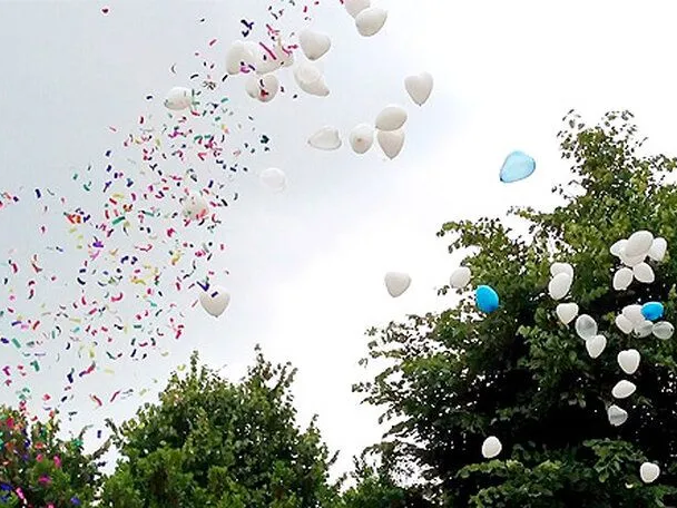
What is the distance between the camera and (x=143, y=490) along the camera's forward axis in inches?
245

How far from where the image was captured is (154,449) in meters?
8.00

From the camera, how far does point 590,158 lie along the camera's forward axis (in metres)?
7.88

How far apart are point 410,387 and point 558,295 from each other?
1.95 meters

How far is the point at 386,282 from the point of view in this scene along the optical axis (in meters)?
4.61

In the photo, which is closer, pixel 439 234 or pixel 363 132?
pixel 363 132

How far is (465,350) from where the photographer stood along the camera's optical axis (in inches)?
293

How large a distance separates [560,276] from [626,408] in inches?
57.9

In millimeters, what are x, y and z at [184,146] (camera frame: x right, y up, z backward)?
(-640, 446, -4336)

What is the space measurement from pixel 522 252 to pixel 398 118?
4045 mm

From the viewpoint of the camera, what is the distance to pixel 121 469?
647cm

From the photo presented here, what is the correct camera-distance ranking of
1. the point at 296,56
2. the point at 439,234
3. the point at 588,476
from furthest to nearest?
the point at 439,234 > the point at 588,476 > the point at 296,56

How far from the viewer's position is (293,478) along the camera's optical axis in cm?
765

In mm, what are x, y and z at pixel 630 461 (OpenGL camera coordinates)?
(1815, -1290, -6470)

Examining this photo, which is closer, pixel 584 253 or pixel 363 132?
pixel 363 132

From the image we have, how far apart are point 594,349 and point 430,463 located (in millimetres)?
2041

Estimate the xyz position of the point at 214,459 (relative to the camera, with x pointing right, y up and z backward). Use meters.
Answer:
(-0.90, -1.48, -7.53)

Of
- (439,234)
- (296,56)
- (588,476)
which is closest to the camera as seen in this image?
(296,56)

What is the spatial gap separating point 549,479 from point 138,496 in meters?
2.45

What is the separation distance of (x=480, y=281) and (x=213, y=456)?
2301mm

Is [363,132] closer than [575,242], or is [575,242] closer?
[363,132]

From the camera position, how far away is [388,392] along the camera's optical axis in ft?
24.8

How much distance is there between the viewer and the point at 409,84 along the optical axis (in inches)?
163
